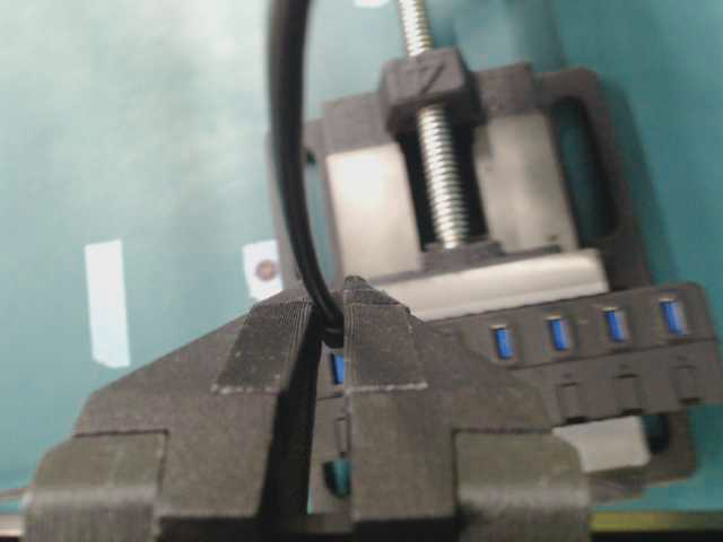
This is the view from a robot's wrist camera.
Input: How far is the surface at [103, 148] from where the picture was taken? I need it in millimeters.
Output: 373 mm.
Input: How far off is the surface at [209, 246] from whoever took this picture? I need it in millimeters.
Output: 354 mm.
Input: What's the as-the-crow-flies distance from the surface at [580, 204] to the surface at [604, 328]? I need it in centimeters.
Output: 8.8 cm.
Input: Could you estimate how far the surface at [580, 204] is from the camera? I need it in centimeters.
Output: 33.7 cm.
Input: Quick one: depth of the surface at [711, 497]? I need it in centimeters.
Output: 30.2 cm.
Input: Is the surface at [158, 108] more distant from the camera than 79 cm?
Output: No.
